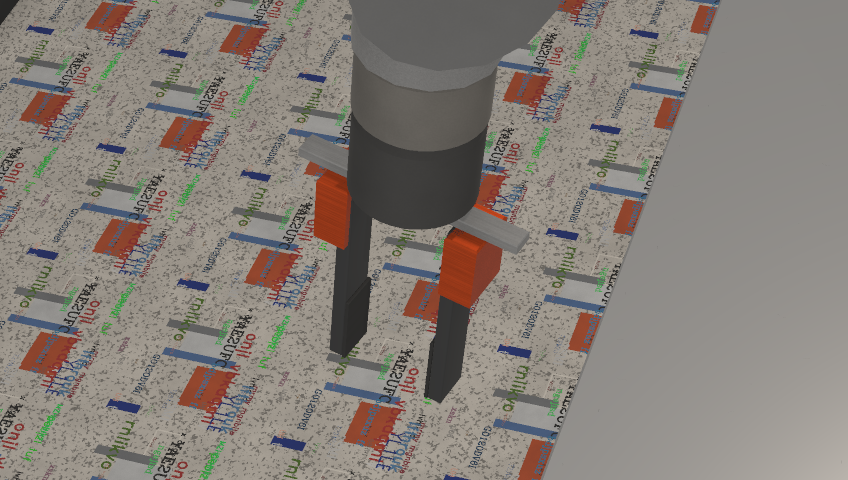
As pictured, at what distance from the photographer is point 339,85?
3.090 metres

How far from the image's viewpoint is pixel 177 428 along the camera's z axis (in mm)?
2620

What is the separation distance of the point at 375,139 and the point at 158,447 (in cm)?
169.4

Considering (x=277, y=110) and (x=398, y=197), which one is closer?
(x=398, y=197)

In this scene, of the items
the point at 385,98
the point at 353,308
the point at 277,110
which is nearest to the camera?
the point at 385,98

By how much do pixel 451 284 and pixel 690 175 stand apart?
578 millimetres

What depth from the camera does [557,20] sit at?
3.174 meters

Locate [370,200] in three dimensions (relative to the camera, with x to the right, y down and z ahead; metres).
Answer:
(-0.025, -0.019, 0.985)

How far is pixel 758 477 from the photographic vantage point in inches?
53.09

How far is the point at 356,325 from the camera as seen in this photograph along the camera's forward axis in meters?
1.099

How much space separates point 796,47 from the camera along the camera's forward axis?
5.452 ft

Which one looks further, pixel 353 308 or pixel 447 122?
pixel 353 308

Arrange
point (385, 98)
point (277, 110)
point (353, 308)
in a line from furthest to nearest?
point (277, 110)
point (353, 308)
point (385, 98)

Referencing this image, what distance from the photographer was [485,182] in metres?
2.919

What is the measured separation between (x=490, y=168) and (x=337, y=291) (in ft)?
6.156

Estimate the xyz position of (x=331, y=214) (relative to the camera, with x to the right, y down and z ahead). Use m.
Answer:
(-0.046, -0.013, 1.032)

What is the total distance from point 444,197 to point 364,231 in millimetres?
90

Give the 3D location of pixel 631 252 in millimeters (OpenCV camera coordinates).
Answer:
(150, 9, 1504)

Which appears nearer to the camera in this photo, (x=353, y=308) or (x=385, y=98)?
(x=385, y=98)

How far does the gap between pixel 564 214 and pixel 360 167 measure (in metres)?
1.898

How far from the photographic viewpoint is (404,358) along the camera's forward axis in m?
2.685

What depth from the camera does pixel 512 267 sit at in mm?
2794

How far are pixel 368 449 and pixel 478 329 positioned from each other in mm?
243
